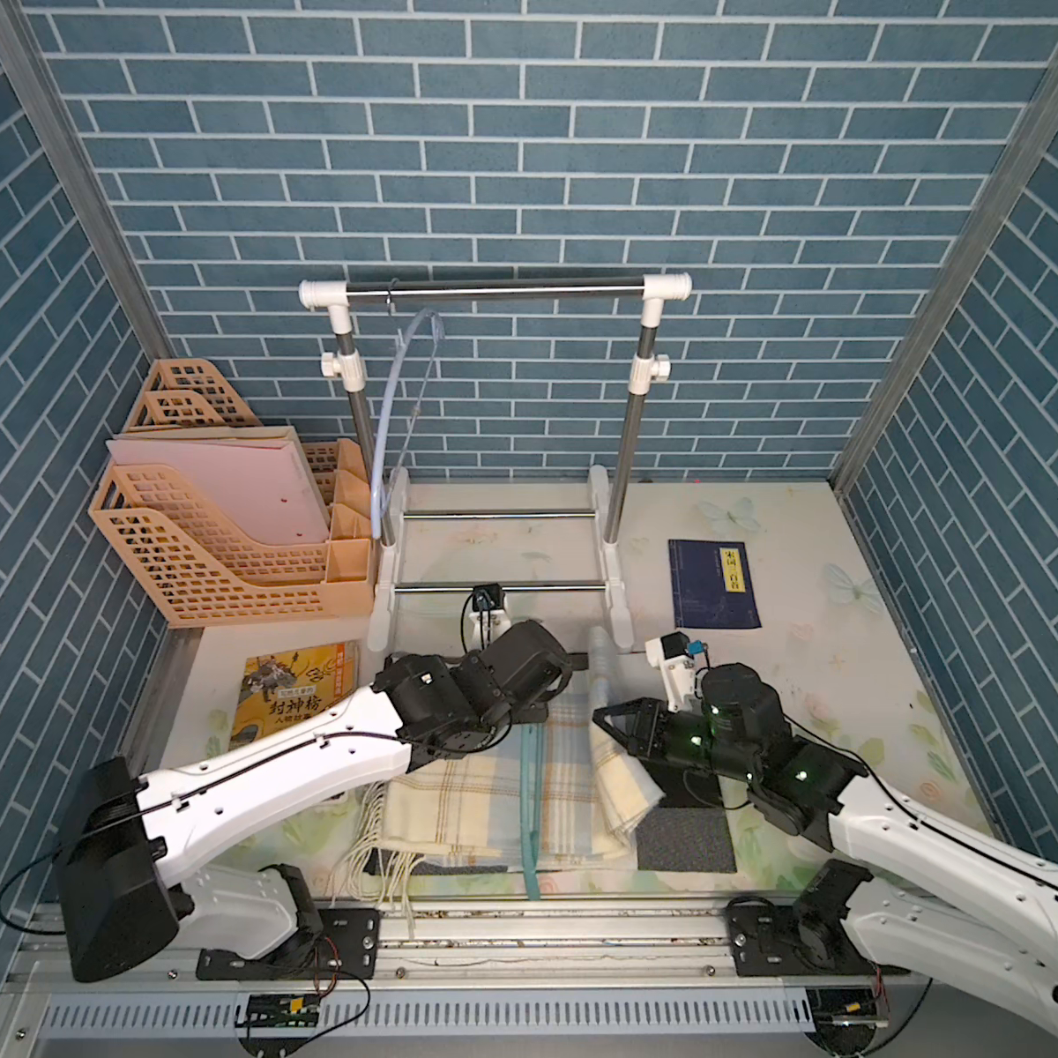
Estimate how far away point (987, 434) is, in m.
0.901
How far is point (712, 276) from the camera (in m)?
0.950
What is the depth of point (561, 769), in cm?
86.2
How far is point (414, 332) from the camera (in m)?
0.815
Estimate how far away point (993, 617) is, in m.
0.890
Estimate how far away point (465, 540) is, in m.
1.147
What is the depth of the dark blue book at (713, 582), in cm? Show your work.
Real span ≈ 13.7 cm
Endpoints: (671, 582), (755, 582)
Span in the image = 755 − 671 = 84 px
Focal length ≈ 650 px
Distance = focal length × real span / span in the image = 650 × 13.7 / 84 = 106.0 cm
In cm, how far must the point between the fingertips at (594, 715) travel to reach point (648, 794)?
10.7
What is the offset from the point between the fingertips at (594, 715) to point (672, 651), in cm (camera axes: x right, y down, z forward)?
8.4, -8.5, -4.2
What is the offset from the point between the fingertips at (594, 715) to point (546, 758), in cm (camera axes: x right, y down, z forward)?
-5.4, 8.2, 8.6
